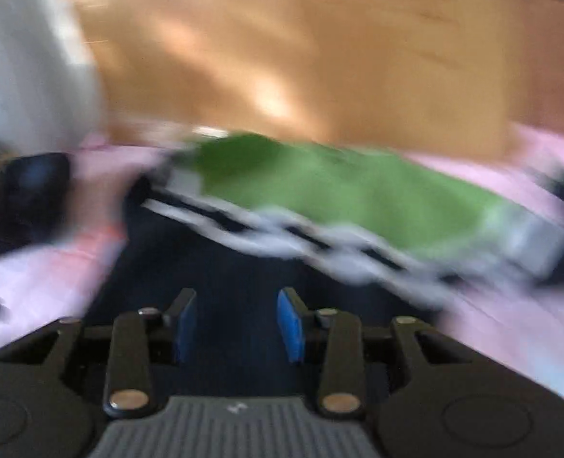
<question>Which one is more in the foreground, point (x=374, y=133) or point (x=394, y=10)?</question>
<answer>point (x=394, y=10)</answer>
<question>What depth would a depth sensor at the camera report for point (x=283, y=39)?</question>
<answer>0.441m</answer>
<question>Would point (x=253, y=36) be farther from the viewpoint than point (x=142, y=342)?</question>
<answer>yes</answer>
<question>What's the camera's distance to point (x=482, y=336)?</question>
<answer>0.282m</answer>
